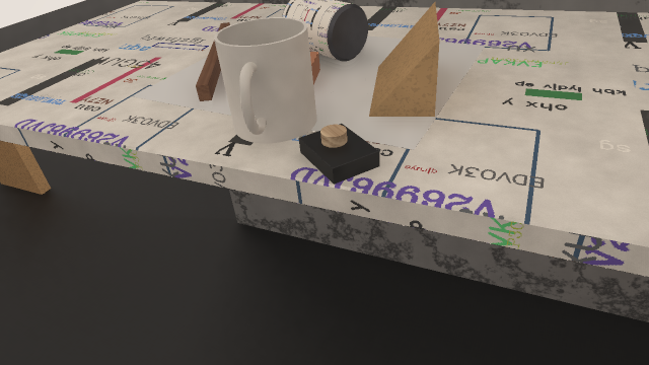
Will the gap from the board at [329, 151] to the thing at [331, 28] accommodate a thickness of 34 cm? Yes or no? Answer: No.
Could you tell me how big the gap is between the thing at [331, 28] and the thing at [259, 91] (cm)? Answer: 11 cm.
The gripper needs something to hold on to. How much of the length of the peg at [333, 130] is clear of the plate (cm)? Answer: 1 cm.
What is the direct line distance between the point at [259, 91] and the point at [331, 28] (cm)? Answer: 20 cm.
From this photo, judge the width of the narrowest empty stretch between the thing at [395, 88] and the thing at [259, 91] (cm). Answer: 6 cm.
